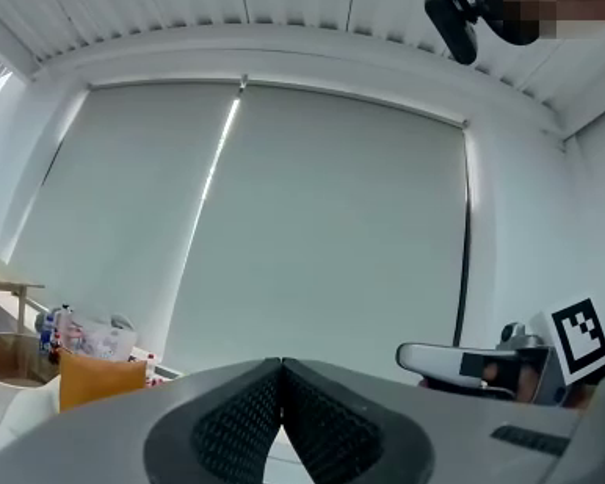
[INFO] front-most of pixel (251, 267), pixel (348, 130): Pixel (251, 267)
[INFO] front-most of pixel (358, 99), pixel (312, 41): Pixel (312, 41)
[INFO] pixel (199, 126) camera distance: 1.51 meters
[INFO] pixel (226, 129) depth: 1.50 meters
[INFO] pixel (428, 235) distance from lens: 1.40 meters
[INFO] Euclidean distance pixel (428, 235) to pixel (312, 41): 1.50 meters
